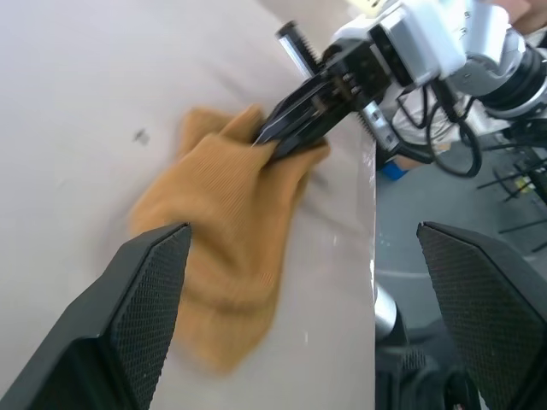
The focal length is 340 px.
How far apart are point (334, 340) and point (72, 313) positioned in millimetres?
149

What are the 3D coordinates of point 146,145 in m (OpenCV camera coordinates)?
(-0.067, -0.032, 0.178)

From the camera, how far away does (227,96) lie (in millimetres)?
241

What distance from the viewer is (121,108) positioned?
0.597 feet

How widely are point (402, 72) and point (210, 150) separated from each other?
0.388 feet

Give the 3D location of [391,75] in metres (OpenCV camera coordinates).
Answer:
(0.070, -0.077, 0.197)

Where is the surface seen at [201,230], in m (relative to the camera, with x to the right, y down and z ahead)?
(-0.032, 0.011, 0.152)

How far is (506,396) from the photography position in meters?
0.065

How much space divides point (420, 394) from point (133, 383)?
0.300 metres

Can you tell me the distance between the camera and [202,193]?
16.0cm

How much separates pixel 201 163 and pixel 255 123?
0.062 metres

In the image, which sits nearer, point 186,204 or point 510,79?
point 186,204

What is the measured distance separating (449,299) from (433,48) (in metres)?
0.151

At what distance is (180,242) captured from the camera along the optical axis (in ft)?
0.313

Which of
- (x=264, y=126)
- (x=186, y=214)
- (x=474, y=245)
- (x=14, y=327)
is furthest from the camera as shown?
(x=264, y=126)

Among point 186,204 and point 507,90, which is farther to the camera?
point 507,90

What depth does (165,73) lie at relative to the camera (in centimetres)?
21.6

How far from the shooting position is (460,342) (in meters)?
0.080

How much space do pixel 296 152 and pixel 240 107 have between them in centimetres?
5.8

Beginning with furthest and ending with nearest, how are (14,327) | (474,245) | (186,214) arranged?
(186,214) → (14,327) → (474,245)

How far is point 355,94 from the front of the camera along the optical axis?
0.200 meters

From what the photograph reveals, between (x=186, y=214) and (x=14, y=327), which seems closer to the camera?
(x=14, y=327)

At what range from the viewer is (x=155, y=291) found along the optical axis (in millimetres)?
74
